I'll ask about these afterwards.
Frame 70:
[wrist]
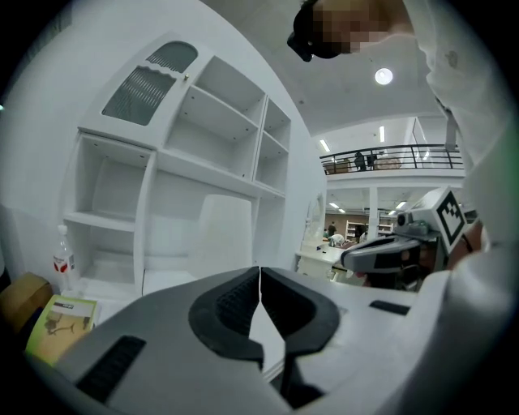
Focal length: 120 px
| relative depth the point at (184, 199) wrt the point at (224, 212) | 35 cm |
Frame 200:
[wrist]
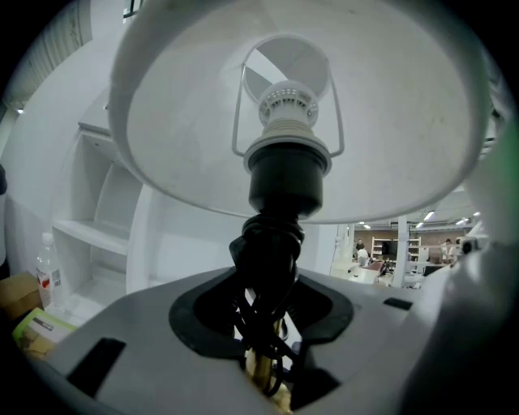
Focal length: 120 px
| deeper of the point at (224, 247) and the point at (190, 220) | the point at (224, 247) |
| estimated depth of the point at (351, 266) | 130 cm |
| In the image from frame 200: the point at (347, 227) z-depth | 156 cm |
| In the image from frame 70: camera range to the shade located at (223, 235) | 24 cm |
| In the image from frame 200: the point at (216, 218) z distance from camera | 56 cm |
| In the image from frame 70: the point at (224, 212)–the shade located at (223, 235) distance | 5 cm |
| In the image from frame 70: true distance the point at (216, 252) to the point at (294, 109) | 192 cm |
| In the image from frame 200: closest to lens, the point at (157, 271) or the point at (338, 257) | the point at (157, 271) |
